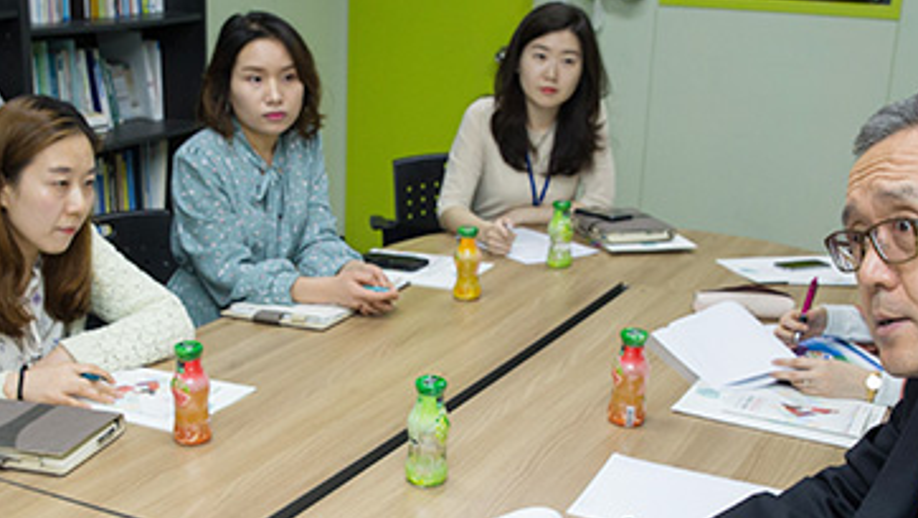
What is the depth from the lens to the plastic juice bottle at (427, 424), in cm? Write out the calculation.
Edges: (431, 374), (425, 488)
Actual size across the line of sight ≈ 18.9 cm
Apparent size = sqrt((431 - 425)^2 + (488 - 374)^2) = 114 px
Focal length ≈ 1190 px
Distance = focal length * actual size / apparent size = 1190 * 18.9 / 114 = 197.3 cm
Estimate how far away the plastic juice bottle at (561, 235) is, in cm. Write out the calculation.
Edges: (560, 200), (559, 269)
Actual size across the line of sight ≈ 19.7 cm
Apparent size = sqrt((560 - 559)^2 + (269 - 200)^2) = 69 px
Distance = focal length * actual size / apparent size = 1190 * 19.7 / 69 = 339.8 cm
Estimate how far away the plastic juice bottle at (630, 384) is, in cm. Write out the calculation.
Edges: (631, 327), (626, 428)
Actual size across the line of sight ≈ 19.1 cm
Apparent size = sqrt((631 - 626)^2 + (428 - 327)^2) = 101 px
Distance = focal length * actual size / apparent size = 1190 * 19.1 / 101 = 225.0 cm
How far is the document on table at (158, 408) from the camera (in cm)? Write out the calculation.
Edges: (117, 377), (246, 397)
Actual size across the line of sight ≈ 26.4 cm
Apparent size = sqrt((246 - 117)^2 + (397 - 377)^2) = 131 px
Distance = focal length * actual size / apparent size = 1190 * 26.4 / 131 = 239.8 cm
